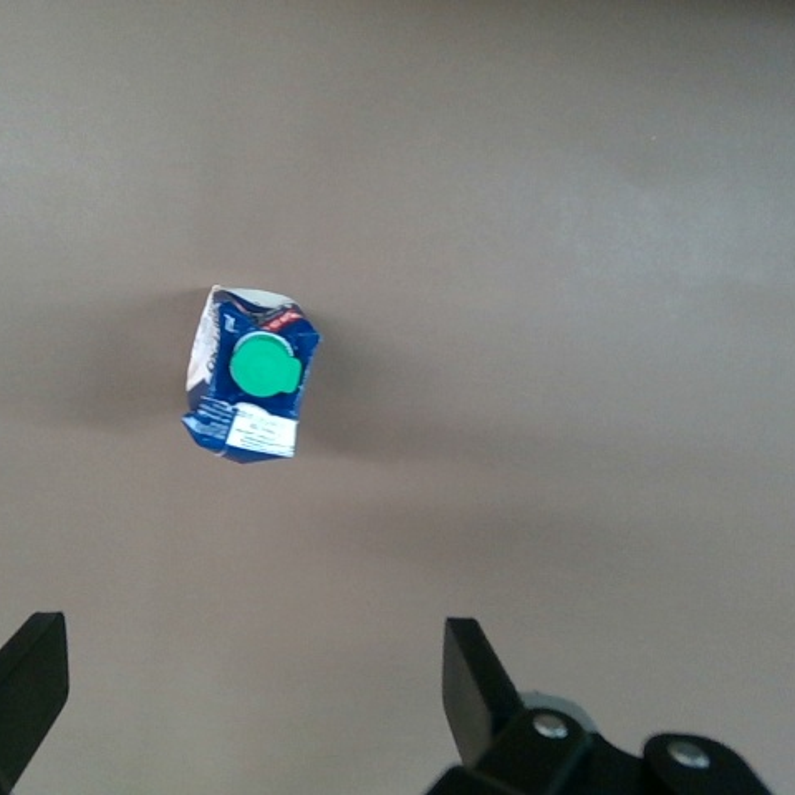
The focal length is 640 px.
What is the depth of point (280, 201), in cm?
50.1
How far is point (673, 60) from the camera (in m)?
0.503
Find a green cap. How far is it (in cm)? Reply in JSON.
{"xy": [264, 368], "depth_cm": 33.5}
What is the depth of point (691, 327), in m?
0.549
